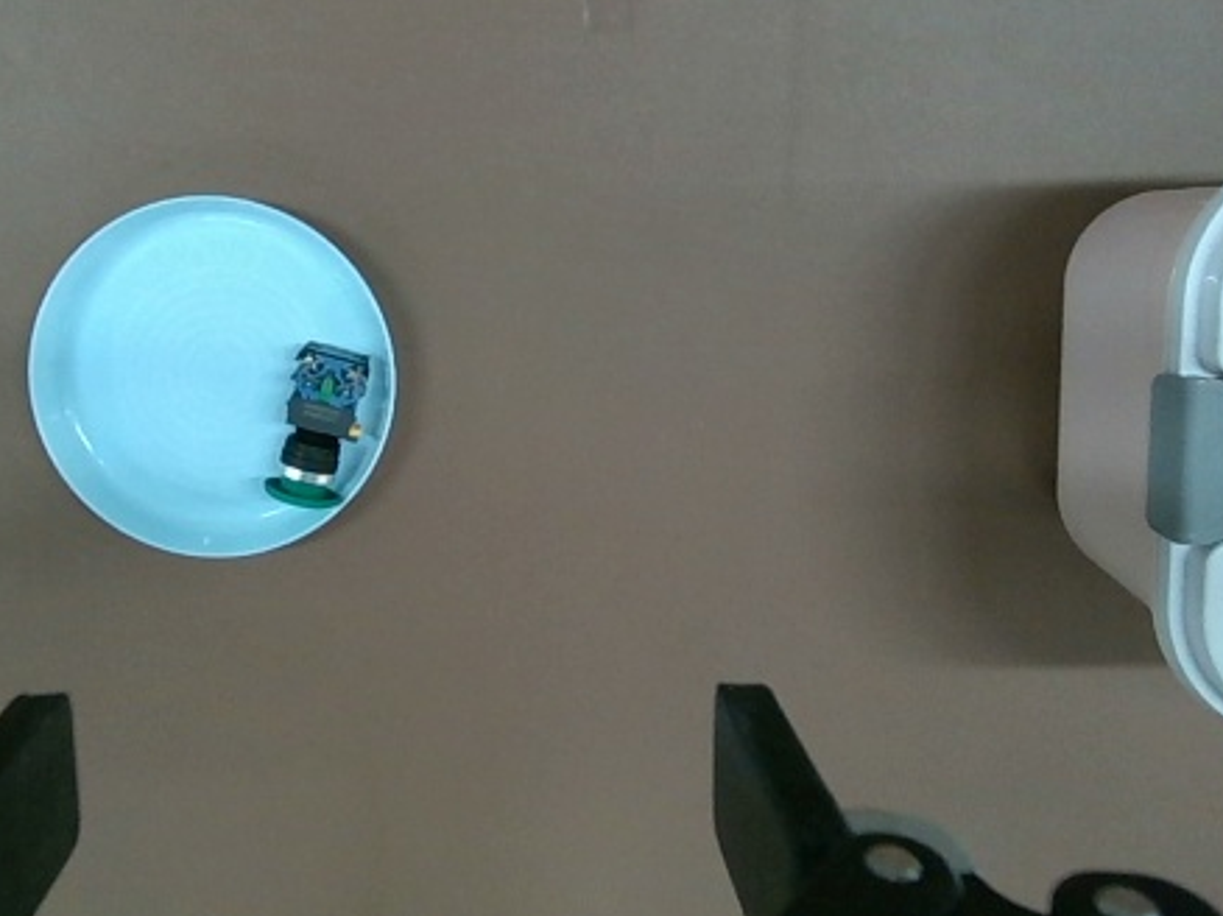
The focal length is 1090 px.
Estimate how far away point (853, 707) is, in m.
0.578
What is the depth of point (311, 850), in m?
0.591
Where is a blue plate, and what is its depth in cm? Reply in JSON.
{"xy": [171, 328], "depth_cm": 55.7}
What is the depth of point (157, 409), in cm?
56.1
